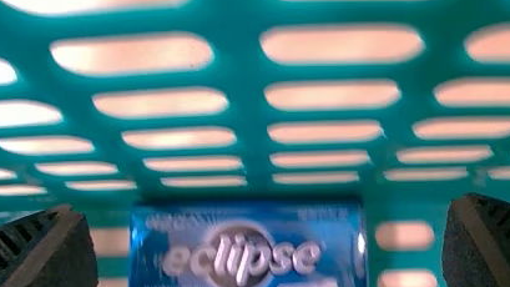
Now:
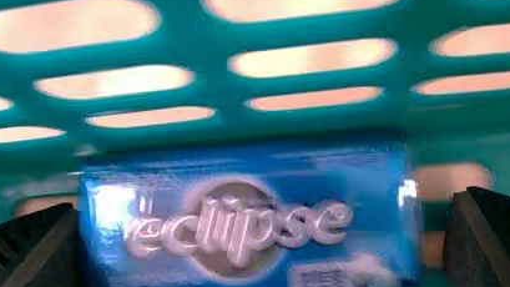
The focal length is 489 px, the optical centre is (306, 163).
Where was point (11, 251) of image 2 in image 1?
on the gripper
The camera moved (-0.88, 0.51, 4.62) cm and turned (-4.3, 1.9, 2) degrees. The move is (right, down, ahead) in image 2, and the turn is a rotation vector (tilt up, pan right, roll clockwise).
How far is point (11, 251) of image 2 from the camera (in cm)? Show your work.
In image 1: it moves with the camera, so can't triangulate
Depth ≈ 9.6 cm
